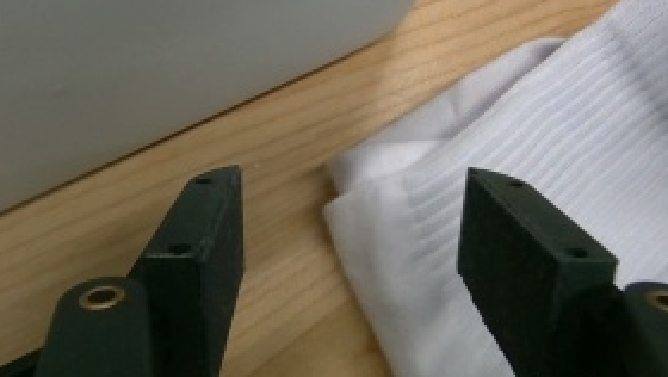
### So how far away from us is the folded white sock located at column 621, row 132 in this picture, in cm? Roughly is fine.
24 cm

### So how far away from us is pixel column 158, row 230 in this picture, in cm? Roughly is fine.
8 cm

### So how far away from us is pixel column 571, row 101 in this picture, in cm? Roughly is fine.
23 cm

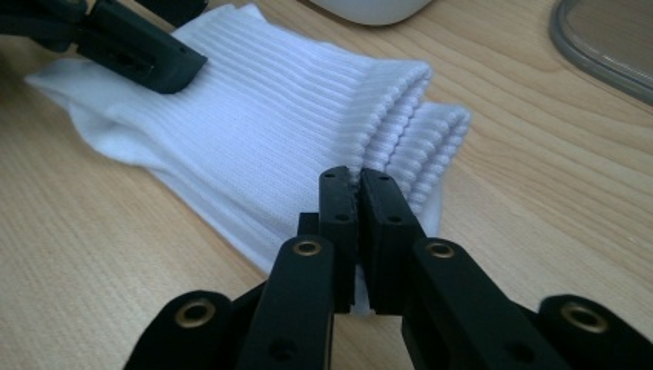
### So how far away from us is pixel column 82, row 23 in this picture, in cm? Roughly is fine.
11 cm

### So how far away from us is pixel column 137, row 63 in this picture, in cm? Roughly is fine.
13 cm

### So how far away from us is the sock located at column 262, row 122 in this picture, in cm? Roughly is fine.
12 cm

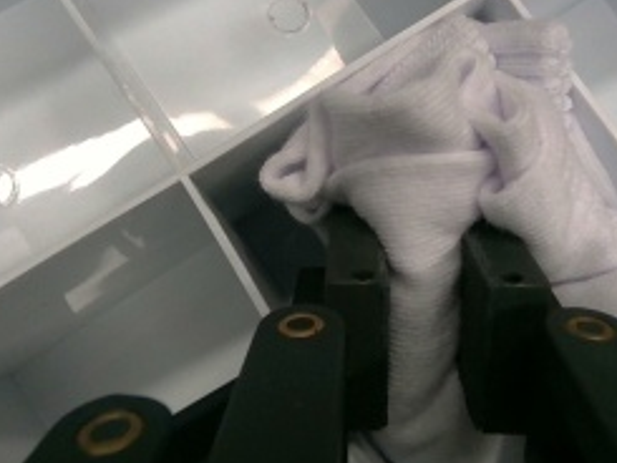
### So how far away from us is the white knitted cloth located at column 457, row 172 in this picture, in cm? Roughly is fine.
9 cm

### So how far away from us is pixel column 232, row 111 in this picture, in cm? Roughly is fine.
23 cm

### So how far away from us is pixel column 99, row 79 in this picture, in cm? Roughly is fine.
24 cm

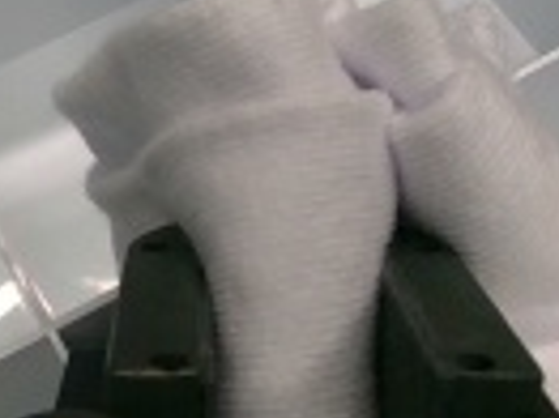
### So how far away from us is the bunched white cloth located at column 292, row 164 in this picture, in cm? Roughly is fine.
9 cm

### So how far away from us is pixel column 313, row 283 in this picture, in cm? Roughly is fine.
10 cm

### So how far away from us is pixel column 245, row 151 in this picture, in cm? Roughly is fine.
9 cm

